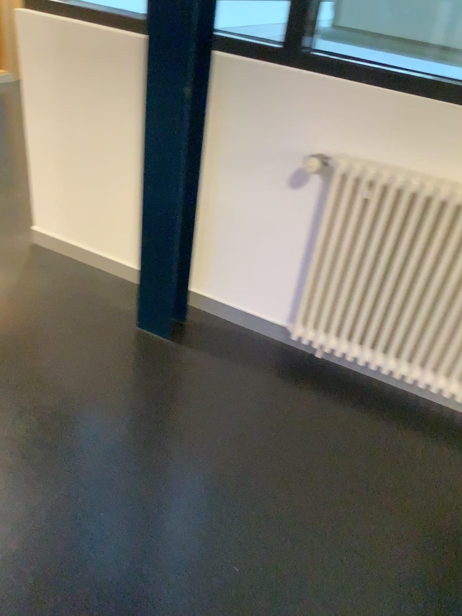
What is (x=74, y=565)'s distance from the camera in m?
1.31

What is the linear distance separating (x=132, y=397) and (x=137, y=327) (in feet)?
1.30

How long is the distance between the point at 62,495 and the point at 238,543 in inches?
20.4

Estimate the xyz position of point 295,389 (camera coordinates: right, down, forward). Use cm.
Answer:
(26, 34, 198)

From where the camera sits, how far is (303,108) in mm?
1728

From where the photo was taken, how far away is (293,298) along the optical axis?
2098 millimetres

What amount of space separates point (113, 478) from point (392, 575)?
834 mm

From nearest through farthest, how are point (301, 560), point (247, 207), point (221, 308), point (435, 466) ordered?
1. point (301, 560)
2. point (435, 466)
3. point (247, 207)
4. point (221, 308)

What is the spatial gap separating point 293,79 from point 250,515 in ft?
4.55

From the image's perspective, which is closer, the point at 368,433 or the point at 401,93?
the point at 401,93

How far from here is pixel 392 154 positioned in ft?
5.46

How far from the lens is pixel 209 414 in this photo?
180cm

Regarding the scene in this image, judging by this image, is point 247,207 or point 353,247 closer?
point 353,247

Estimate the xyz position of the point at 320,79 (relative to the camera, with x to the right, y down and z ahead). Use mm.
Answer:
(292, -721, 1659)

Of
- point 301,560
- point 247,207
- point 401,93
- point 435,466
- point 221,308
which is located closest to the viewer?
point 301,560

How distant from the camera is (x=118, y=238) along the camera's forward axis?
2412 millimetres

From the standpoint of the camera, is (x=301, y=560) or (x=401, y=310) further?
(x=401, y=310)

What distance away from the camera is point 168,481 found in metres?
1.55

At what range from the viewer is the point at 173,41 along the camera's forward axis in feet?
5.00

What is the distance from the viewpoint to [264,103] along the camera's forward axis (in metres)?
1.78

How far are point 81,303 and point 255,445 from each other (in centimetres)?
103

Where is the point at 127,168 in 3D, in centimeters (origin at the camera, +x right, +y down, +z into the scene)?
(-44, -57, 220)

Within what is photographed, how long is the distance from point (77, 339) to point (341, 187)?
1.16m
